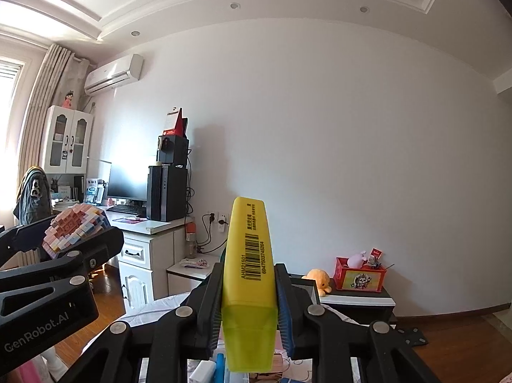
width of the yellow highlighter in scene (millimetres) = 24
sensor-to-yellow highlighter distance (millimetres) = 95
